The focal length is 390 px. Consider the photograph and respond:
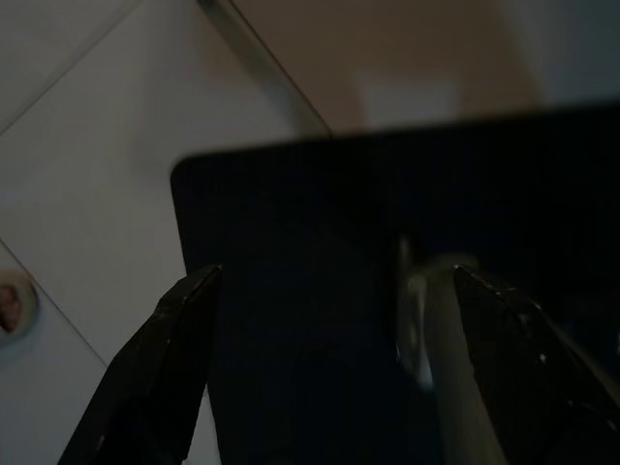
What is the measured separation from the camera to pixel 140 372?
7.0cm

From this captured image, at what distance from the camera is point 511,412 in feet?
0.262

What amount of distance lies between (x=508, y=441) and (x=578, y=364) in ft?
0.073

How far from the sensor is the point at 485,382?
0.090m

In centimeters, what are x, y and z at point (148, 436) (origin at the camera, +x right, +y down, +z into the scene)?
(-2.9, 3.5, 6.8)

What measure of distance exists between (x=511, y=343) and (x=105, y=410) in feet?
0.256

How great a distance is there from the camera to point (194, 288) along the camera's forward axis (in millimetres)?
91

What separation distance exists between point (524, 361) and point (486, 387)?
1.6 cm

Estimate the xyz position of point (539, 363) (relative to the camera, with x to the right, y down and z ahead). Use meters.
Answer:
(0.042, 0.024, 0.073)

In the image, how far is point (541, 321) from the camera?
0.079 m

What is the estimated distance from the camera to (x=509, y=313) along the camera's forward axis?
3.27 inches

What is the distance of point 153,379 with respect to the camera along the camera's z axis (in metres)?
0.069

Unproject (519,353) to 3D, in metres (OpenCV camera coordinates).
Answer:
(0.042, 0.024, 0.078)

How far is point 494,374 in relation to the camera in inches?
3.40

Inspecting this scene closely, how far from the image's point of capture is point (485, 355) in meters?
0.091
